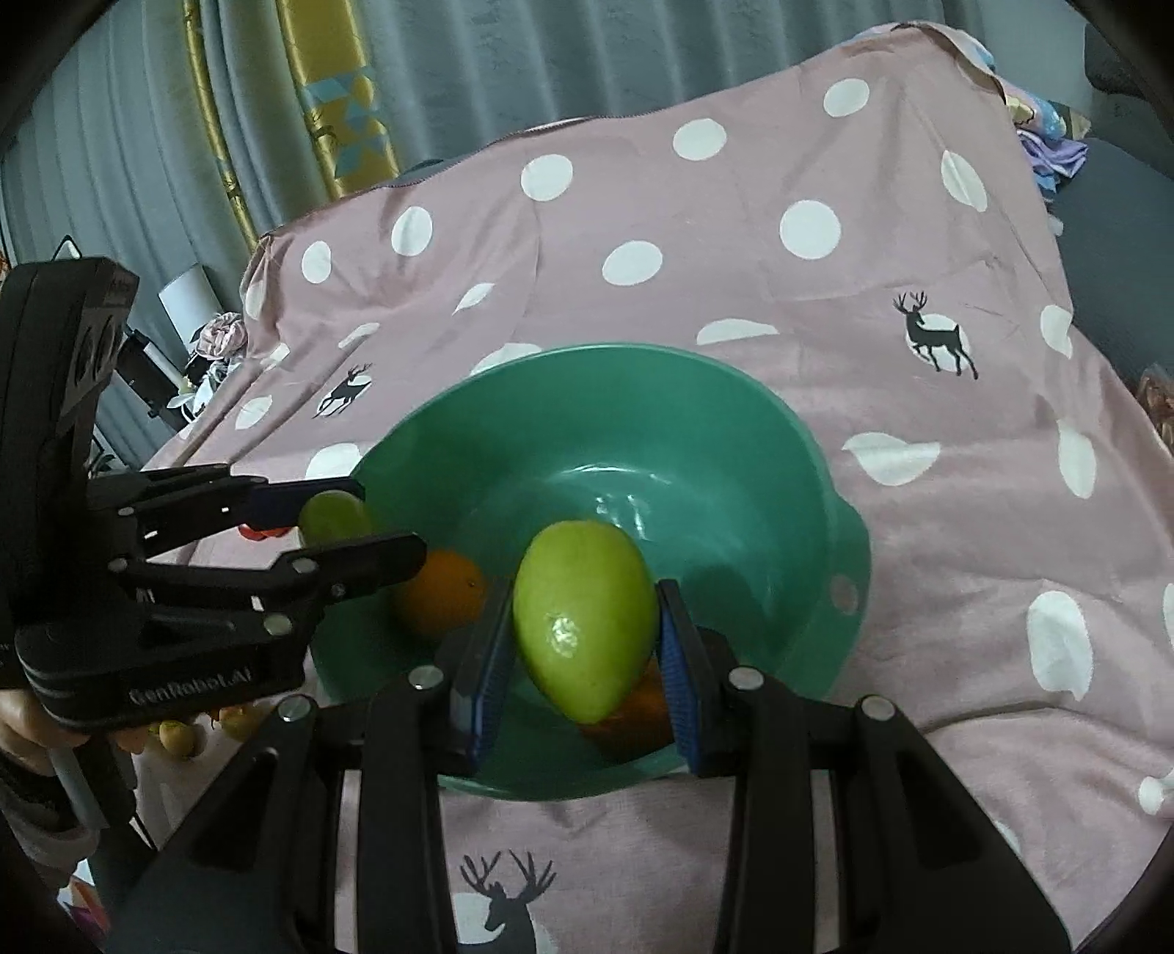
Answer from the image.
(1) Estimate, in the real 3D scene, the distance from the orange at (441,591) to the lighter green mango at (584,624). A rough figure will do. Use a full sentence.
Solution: The real-world distance between the orange and the lighter green mango is approximately 0.11 metres.
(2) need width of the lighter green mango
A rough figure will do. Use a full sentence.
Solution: The lighter green mango measures 0.03 metres across.
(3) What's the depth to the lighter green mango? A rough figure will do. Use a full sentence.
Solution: The camera is separated from the lighter green mango by 0.09 metres.
